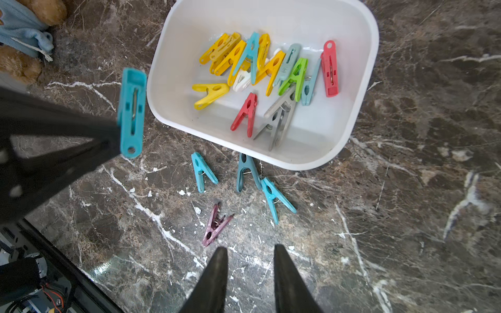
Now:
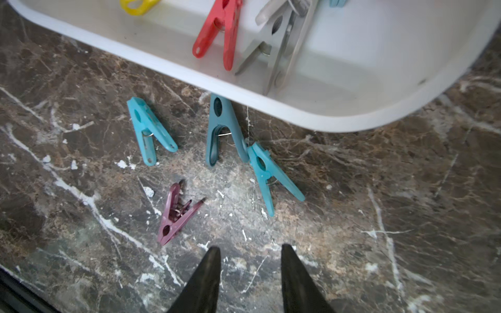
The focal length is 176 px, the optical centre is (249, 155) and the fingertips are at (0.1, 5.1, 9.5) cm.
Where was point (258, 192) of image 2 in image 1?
[268, 209]
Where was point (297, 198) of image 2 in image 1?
[292, 212]
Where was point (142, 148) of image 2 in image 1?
[198, 181]
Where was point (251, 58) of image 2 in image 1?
[262, 131]
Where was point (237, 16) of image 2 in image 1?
[254, 111]
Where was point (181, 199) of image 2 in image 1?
[218, 215]
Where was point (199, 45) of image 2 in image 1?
[234, 125]
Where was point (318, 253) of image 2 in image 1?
[309, 250]
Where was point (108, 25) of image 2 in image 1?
[183, 113]
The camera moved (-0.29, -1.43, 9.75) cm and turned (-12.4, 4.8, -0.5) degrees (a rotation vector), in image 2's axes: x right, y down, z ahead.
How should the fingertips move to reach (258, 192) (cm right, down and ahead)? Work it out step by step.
Match in image 1: (268, 209)
Lens distortion: small, but non-square pixels can throw off triangulation
Depth by eye ≈ 14.9 cm
Right of the camera ≈ 0.8 cm
Down from the camera ≈ 2.9 cm
From the fingertips = (right, down, depth) - fingertips = (0.8, 2.9, 14.9) - (0.1, 5.1, 9.5) = (0.7, -2.2, 5.4) cm
Between the fingers? no
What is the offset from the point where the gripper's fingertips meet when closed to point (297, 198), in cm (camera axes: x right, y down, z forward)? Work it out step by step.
Match in image 1: (292, 212)
Lens distortion: small, but non-square pixels can throw off triangulation
Depth by eye ≈ 13.1 cm
Right of the camera ≈ 3.6 cm
Down from the camera ≈ 3.0 cm
From the fingertips = (right, down, depth) - fingertips = (3.6, 3.0, 13.1) - (0.1, 5.1, 9.5) = (3.5, -2.1, 3.6) cm
Between the fingers? no
